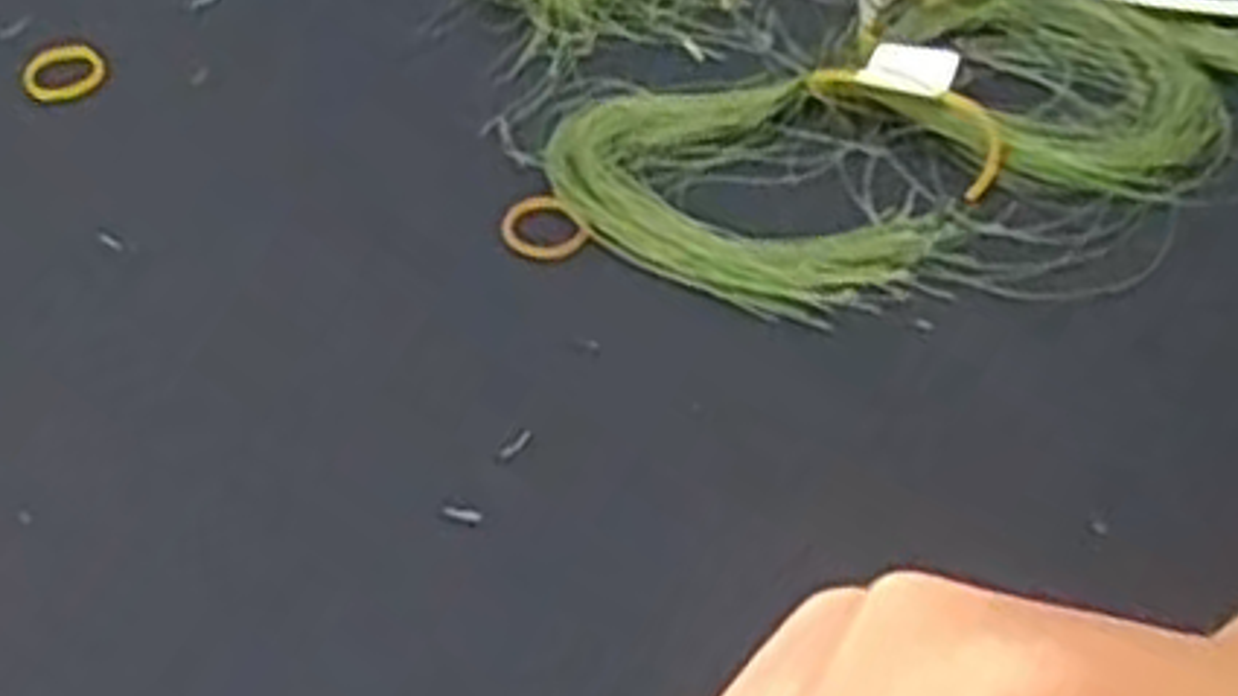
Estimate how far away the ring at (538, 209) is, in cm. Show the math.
Endpoints: (499, 235), (590, 235)
Real size ≈ 2.1 cm
Apparent size = 590 - 499 = 91 px
Focal length ≈ 1700 px
Depth = focal length · real size / apparent size = 1700 · 2.1 / 91 = 39.2 cm
